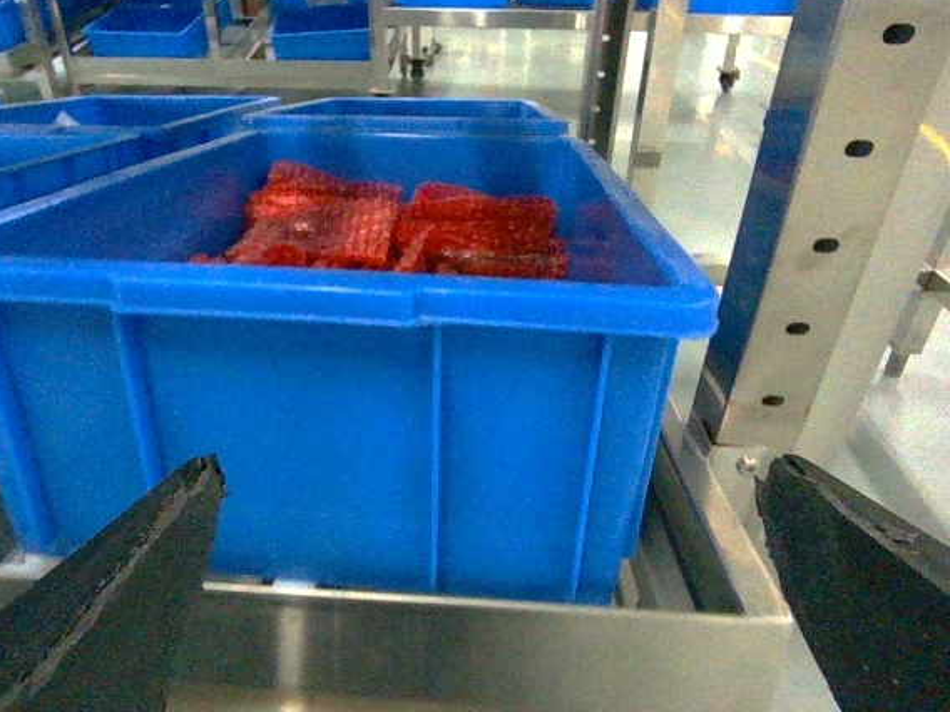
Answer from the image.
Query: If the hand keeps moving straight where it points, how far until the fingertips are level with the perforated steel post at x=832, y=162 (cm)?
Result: Roughly 23.3 centimeters.
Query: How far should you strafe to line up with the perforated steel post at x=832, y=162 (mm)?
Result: Maybe 176 millimeters to the right.
